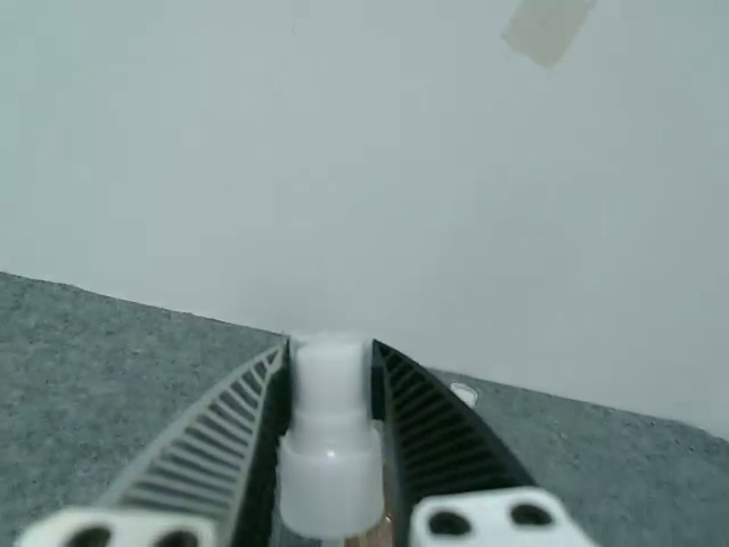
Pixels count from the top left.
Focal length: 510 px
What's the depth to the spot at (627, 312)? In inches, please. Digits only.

23.0

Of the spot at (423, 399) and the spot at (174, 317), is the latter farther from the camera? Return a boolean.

True

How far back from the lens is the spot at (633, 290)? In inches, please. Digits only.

22.4

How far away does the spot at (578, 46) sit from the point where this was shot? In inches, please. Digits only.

16.9

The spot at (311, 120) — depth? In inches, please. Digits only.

16.8

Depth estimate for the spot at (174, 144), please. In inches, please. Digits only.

16.4

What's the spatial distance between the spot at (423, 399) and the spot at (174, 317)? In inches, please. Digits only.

16.3

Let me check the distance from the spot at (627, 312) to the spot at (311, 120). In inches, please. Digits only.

16.2

